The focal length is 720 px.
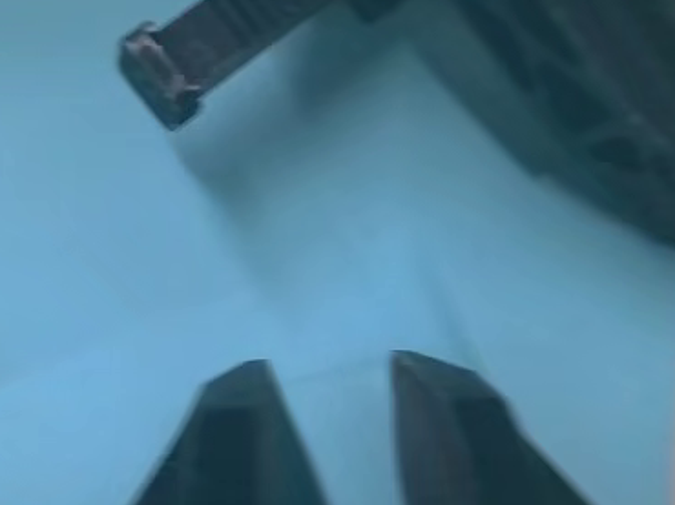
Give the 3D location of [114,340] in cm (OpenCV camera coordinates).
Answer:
(-3.4, 1.3, 10.4)

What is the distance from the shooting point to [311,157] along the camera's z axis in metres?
0.120

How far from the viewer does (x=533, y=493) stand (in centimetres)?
6.8

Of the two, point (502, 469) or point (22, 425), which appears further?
point (22, 425)

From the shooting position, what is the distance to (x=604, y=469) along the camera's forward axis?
0.096 metres

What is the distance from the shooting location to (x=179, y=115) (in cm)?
9.9

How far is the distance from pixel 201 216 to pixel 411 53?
1.83 inches

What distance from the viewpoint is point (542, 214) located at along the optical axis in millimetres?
113

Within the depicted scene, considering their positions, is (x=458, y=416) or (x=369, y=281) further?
(x=369, y=281)

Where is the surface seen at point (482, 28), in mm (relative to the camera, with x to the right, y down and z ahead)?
(20, -32, 106)

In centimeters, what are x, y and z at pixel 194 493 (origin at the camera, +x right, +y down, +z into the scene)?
(-1.4, 2.4, 6.7)

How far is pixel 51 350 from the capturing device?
0.338ft

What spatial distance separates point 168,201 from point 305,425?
4.4 cm

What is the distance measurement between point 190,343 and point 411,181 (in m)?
0.044

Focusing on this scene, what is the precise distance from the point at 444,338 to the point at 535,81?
0.126 ft

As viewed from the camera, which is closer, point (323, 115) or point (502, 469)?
point (502, 469)

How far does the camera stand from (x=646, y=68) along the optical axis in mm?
92

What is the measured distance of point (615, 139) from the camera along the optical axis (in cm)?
9.9

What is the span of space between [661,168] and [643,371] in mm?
28

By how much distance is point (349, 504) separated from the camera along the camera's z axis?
91mm
